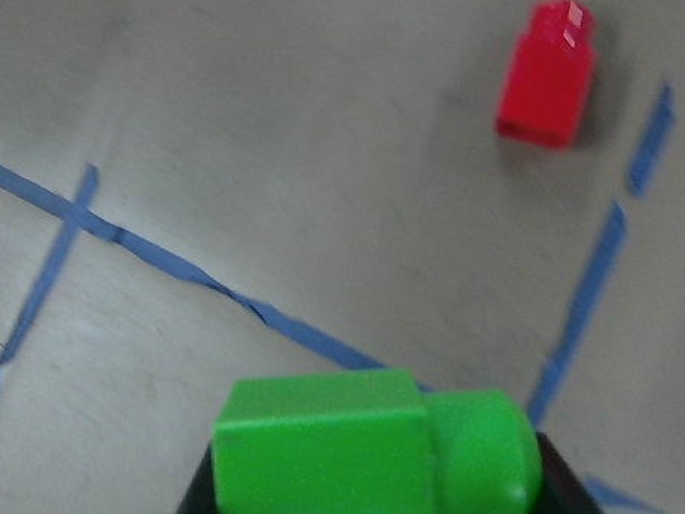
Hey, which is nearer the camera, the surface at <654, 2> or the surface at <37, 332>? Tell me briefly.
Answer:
The nearer one is the surface at <654, 2>.
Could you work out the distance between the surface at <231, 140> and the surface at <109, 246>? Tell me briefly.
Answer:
They're about 8.3 cm apart.
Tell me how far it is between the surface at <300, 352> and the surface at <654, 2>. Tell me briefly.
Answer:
22.5 cm
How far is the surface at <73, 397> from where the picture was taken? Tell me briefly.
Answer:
Close to 34.9 cm.
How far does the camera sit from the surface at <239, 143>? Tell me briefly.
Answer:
About 33.8 cm from the camera.
